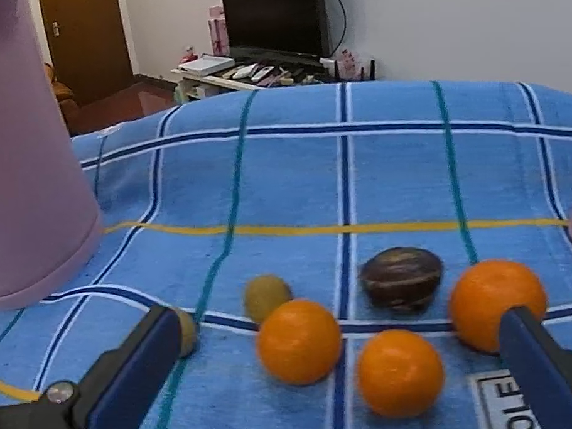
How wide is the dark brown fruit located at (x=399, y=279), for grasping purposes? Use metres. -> 0.039 m.
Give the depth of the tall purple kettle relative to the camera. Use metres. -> 0.176 m.
